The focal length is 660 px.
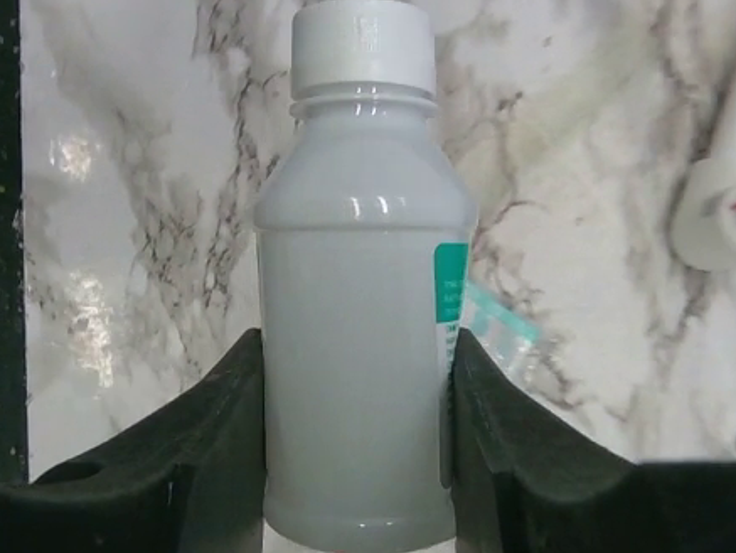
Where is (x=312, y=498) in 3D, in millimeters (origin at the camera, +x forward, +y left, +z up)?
(122, 10, -40)

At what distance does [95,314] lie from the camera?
0.270 metres

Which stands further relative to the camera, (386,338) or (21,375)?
(21,375)

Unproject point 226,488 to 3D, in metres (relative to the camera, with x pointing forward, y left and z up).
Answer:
(0.089, 0.019, -0.028)

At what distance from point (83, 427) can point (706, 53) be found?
13.44 inches

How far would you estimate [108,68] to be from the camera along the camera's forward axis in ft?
0.930

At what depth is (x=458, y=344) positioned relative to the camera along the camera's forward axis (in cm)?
13.0

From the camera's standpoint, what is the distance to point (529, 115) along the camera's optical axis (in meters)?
0.310

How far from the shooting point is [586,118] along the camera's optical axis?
314mm

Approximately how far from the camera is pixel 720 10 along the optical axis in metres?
0.334

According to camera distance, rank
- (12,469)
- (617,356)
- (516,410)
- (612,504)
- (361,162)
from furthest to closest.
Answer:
(617,356) > (12,469) > (361,162) > (516,410) > (612,504)

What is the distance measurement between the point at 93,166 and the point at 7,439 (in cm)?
11.3

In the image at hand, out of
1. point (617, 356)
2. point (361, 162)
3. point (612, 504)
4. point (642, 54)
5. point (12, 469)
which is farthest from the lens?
point (642, 54)

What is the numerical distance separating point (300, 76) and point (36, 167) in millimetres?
193

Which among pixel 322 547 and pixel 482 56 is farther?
pixel 482 56

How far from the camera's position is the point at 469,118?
30.5 centimetres

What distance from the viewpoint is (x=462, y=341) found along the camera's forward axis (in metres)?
0.131

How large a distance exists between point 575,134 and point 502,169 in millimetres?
42

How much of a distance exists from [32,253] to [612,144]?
0.863 ft

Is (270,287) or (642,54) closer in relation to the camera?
(270,287)

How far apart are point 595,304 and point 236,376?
228 millimetres

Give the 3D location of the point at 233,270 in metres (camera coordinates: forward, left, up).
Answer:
(0.280, 0.056, 0.003)

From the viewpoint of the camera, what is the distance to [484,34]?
1.024 feet
